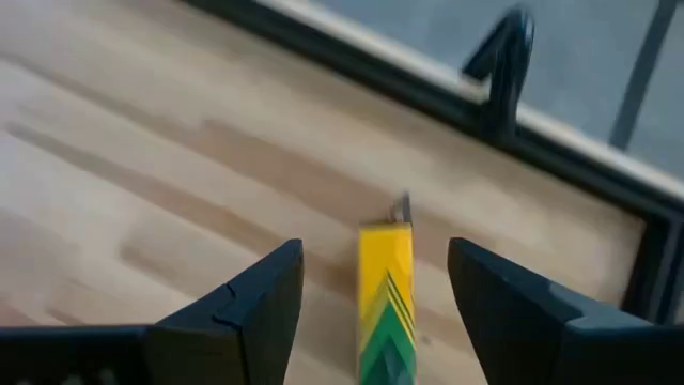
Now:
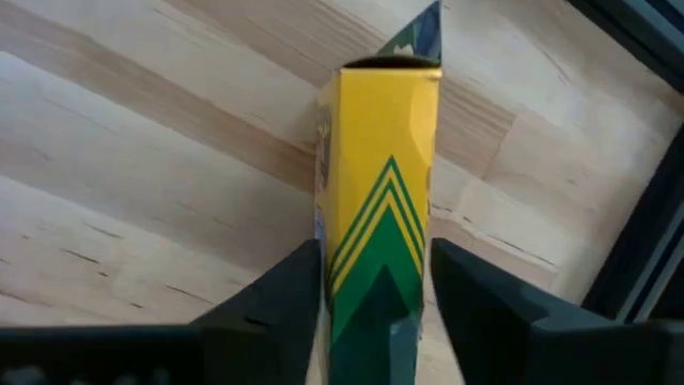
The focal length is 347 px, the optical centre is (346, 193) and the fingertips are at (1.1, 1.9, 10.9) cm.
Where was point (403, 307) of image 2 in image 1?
[401, 359]
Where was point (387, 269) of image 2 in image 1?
[391, 337]
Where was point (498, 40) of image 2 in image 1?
[474, 193]
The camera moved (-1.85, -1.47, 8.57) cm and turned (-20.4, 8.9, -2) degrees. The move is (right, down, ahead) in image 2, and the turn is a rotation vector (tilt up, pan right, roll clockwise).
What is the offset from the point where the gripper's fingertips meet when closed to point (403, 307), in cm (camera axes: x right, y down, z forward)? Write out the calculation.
In image 1: (401, 359)
Lens distortion: small
With the camera's turn undone = (401, 359) rotated by (20.4, -8.9, 2) degrees = (340, 224)
Shift in y = 224 - 307 = -83 px
Pixels from centre = 224 - 193 = 31 px
Depth = (focal length * move down - pixels from centre * move ahead) / shift = (347 * (-1.47) - 31 * 8.57) / (-83) = (-510.09 - 265.67) / (-83) = -775.76 / (-83) = 9.3 cm
Right of the camera = (x - centre x) * depth / focal length = (403 - 346) * 9.3 / 347 = 1.5 cm
Down from the camera = (y - centre y) * depth / focal length = (307 - 193) * 9.3 / 347 = 3.1 cm
From the fingertips = (right, down, depth) - fingertips = (1.5, 3.1, 9.3) - (1.1, 1.9, 10.9) = (0.4, 1.2, -1.6) cm
Would the fingertips close on that exact spot? yes
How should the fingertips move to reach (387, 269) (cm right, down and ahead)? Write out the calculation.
In image 1: (391, 337)
Lens distortion: small
With the camera's turn undone = (391, 337) rotated by (20.4, -8.9, 2) degrees = (332, 206)
Shift in y = 206 - 269 = -63 px
Pixels from centre = 206 - 193 = 13 px
Depth = (focal length * move down - pixels from centre * move ahead) / shift = (347 * (-1.47) - 13 * 8.57) / (-63) = (-510.09 - 111.41) / (-63) = -621.5 / (-63) = 9.9 cm
Right of the camera = (x - centre x) * depth / focal length = (387 - 346) * 9.9 / 347 = 1.2 cm
Down from the camera = (y - centre y) * depth / focal length = (269 - 193) * 9.9 / 347 = 2.2 cm
From the fingertips = (right, down, depth) - fingertips = (1.2, 2.2, 9.9) - (1.1, 1.9, 10.9) = (0.1, 0.3, -1.0) cm
Would the fingertips close on that exact spot? yes
